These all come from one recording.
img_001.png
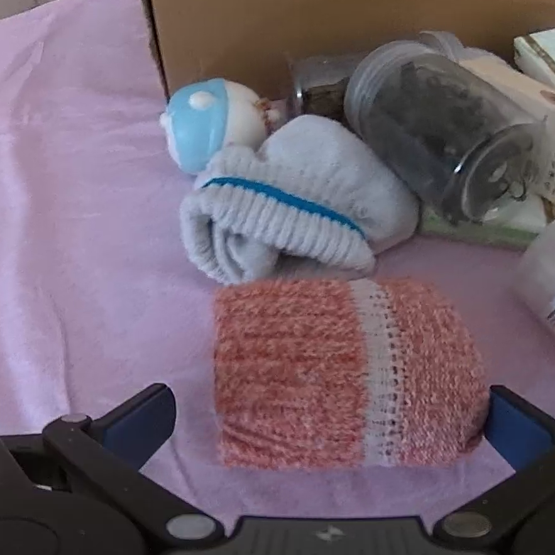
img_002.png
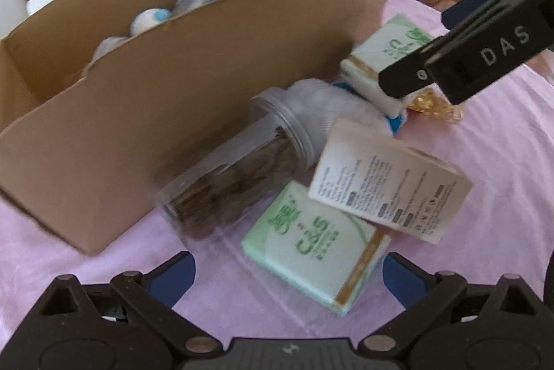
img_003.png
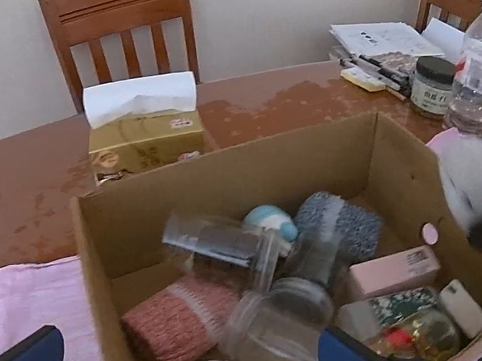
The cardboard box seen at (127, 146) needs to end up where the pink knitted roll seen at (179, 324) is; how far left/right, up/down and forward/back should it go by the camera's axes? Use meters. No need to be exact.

right 0.06 m, then down 0.16 m, then back 0.14 m

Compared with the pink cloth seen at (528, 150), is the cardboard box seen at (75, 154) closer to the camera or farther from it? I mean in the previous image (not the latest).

closer

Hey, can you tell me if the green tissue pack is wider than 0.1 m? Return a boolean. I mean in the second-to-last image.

false

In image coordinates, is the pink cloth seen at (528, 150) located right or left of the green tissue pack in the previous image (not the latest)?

right

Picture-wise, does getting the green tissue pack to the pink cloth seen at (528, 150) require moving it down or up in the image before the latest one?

up

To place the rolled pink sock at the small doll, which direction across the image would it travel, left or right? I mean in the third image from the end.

left

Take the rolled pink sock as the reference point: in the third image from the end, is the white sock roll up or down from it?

up

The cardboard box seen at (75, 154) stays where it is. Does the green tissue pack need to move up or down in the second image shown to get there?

up

